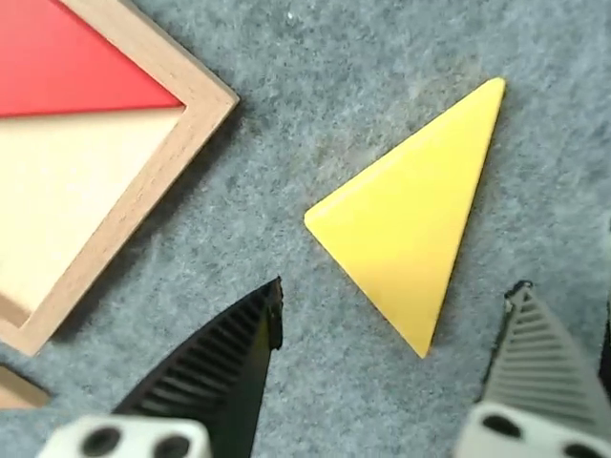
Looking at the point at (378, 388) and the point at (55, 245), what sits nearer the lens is the point at (55, 245).
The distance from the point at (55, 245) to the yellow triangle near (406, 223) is 11.4 centimetres.
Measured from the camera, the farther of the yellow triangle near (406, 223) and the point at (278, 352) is the point at (278, 352).
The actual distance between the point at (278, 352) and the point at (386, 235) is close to 6.4 centimetres.
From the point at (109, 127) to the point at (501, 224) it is 12.4 centimetres.
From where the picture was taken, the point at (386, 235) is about 13.2 centimetres away.
